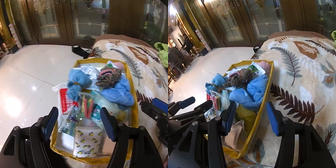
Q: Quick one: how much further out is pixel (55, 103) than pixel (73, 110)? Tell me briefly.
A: 49 cm.
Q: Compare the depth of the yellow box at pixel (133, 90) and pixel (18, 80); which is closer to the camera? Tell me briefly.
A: Should be the yellow box at pixel (133, 90).
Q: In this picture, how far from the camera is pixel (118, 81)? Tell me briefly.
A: Roughly 20 cm from the viewpoint.
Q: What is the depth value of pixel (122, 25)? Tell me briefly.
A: Roughly 68 cm from the viewpoint.
